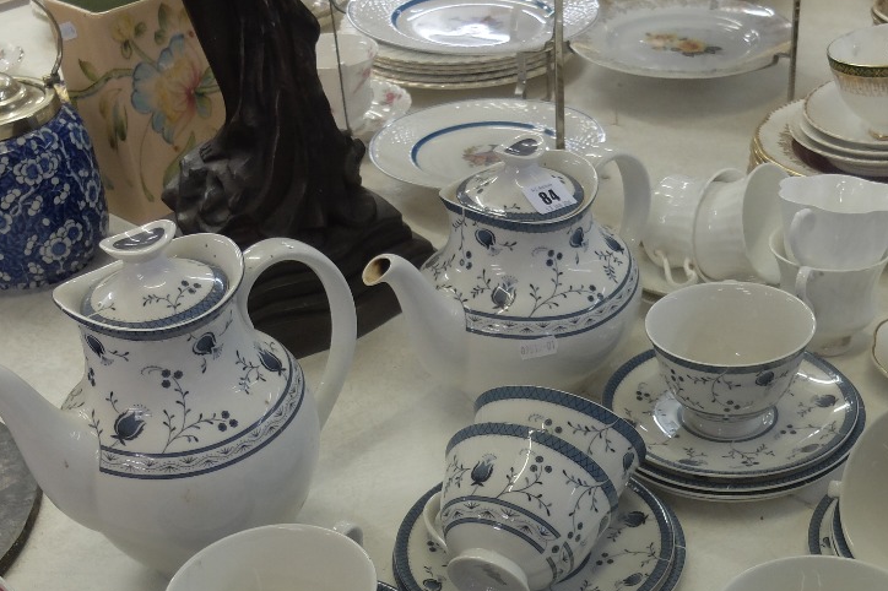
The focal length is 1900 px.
The distance between the camera and the teapot lid seen at column 152, row 281 comes out to 859mm.
The real-world width of the teapot lid seen at column 152, row 281 is close to 62mm.
